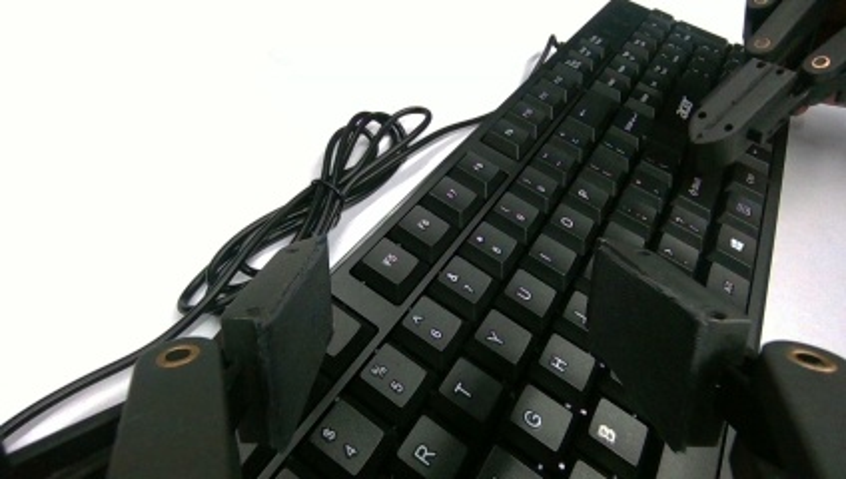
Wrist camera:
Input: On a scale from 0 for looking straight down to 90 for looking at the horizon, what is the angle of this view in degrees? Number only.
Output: 38
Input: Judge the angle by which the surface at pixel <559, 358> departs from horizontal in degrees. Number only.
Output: 4
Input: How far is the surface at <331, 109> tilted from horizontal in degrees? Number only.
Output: 0
